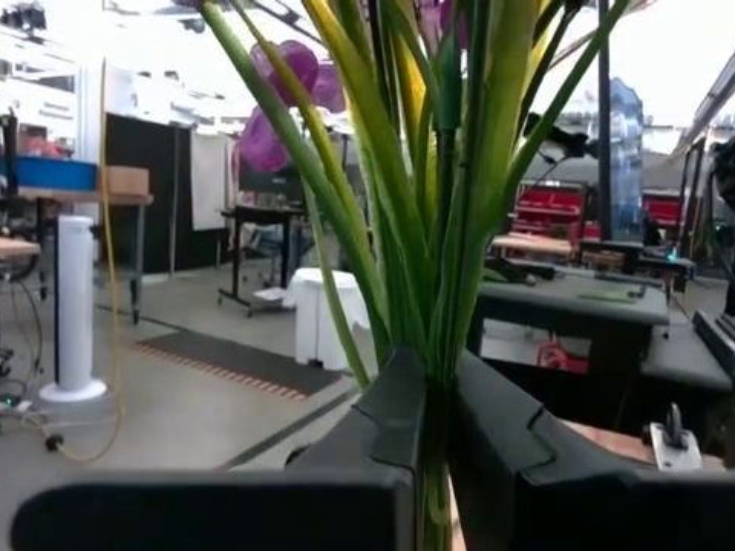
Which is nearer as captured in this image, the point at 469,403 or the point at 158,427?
the point at 469,403

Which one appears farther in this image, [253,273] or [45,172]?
[253,273]

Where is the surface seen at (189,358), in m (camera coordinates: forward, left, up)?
(3.252, 1.151, -0.541)

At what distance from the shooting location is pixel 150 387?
2.770 metres

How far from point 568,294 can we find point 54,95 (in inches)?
204.67

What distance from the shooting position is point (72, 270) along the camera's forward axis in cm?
254.2

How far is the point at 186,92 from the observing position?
15.867 feet

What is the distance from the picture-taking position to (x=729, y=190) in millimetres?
523

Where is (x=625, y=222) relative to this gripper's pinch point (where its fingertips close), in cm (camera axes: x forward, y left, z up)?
(72.7, -43.2, 11.1)

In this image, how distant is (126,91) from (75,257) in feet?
9.046

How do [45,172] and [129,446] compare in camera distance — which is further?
[45,172]

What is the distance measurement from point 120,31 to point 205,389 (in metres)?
3.557

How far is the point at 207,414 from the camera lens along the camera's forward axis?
8.313 feet

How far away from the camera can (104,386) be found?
2715 mm

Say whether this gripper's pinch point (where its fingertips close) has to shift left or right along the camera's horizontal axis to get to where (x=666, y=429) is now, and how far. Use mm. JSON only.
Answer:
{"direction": "right", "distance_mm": 371}

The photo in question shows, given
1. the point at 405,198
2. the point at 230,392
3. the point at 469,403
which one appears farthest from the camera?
the point at 230,392

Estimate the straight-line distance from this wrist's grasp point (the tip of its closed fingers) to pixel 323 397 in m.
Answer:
2.828

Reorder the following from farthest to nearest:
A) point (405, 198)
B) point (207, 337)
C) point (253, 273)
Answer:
point (253, 273) → point (207, 337) → point (405, 198)

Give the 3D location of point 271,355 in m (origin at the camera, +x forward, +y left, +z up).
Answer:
(3.439, 0.653, -0.553)

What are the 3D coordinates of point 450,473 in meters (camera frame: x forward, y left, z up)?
(0.090, -0.015, -0.036)

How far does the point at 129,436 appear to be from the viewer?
7.442ft

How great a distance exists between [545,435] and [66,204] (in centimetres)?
385.2

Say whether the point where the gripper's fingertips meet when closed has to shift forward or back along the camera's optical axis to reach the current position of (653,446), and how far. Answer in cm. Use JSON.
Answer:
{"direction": "forward", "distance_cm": 47.8}

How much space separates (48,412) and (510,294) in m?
2.447

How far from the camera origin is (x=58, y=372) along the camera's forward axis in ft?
8.686

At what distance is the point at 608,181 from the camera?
0.805 meters

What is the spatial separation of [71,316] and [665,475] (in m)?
2.985
